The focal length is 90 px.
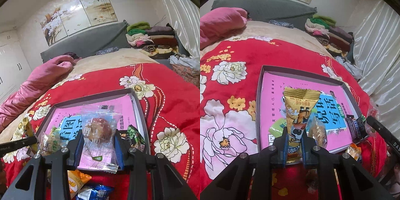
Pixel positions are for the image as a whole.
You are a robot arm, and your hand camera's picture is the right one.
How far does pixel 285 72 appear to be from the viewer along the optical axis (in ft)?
0.849

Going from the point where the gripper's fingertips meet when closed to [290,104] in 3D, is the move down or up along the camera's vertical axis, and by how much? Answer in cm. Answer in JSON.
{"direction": "up", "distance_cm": 3.8}

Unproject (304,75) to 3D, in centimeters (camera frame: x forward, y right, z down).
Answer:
(28.4, 1.5, -7.6)

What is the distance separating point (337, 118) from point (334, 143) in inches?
3.08

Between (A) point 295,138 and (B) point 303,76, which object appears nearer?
(A) point 295,138

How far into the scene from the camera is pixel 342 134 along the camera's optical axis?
0.216m

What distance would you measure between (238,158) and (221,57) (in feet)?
1.049

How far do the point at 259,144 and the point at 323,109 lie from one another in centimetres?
17.8

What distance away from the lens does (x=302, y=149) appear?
82 mm

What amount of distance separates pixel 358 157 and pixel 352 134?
3.21 inches

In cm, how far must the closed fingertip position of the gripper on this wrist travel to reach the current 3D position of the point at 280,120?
5.8

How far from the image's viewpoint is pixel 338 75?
1.529ft

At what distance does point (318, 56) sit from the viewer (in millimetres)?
527

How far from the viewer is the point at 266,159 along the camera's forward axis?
0.059 m

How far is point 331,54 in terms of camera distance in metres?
1.489

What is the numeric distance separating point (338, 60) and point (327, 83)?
134.9 centimetres

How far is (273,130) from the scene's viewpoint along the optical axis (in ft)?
0.522

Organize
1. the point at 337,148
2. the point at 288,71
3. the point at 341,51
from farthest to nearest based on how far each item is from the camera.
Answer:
the point at 341,51 > the point at 288,71 > the point at 337,148

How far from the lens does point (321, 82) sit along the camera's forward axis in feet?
1.030

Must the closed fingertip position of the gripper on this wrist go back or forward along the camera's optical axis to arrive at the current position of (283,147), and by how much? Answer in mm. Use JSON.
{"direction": "back", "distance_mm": 49}

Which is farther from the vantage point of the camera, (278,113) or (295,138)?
(278,113)

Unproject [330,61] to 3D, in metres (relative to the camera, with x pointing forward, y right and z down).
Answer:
(0.570, 0.204, -0.256)

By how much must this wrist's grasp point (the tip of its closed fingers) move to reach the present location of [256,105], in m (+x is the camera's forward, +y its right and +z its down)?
(0.017, -0.066, -0.034)

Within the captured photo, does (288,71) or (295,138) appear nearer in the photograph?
(295,138)

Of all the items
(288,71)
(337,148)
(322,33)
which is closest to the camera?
(337,148)

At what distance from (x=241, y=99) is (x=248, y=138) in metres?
0.081

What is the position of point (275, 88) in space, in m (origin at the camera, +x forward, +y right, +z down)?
(0.223, -0.059, -0.028)
